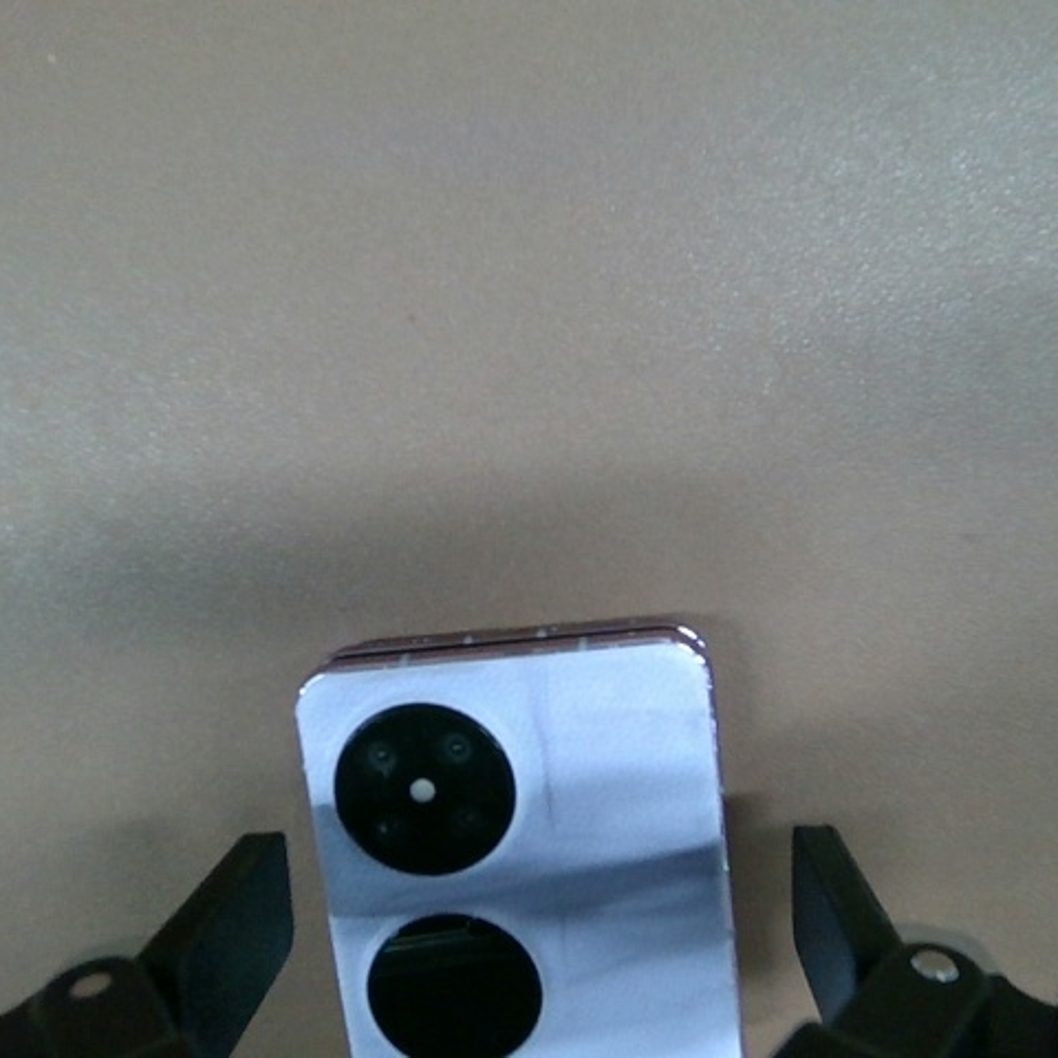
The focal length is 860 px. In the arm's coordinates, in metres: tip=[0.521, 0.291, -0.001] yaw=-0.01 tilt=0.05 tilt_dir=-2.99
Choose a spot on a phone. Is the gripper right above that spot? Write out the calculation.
Phone: pixel (516, 783)
Where the gripper would land: (541, 843)
Offset right in the picture: about -0.003 m
Offset up in the picture: about 0.018 m
Picture right, in the arm's axes = (cos(yaw), sin(yaw)) = (cos(-0.01), sin(-0.01)) = (1.000, -0.010)
Picture up, in the arm's axes = (-sin(yaw), cos(yaw)) = (0.010, 1.000)
Move = offset right * picture right + offset up * picture up = -0.003 * (1.000, -0.010) + 0.018 * (0.010, 1.000) = (-0.003, 0.018) m
Goal = tip + move = (0.521, 0.291) + (-0.003, 0.018) = (0.518, 0.309) m
Distance to move = sqrt((-0.003)^2 + 0.018^2) = 0.018 m
Lined up (within 0.02 m)? 0.018 < 0.02, so yes
